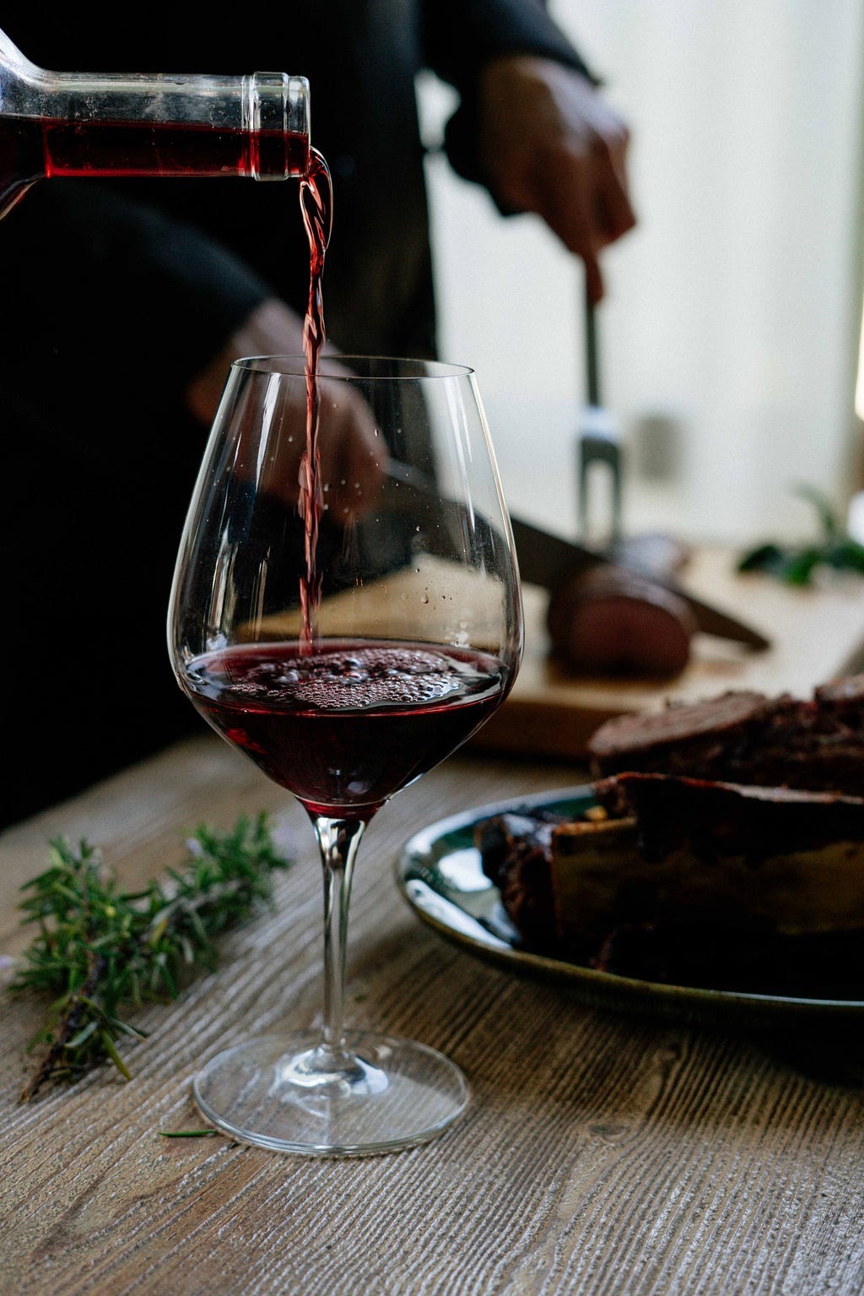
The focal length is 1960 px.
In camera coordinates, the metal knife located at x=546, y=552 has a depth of 102.7 cm.
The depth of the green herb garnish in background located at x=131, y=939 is 62.4 cm.
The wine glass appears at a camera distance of 55.1 cm.
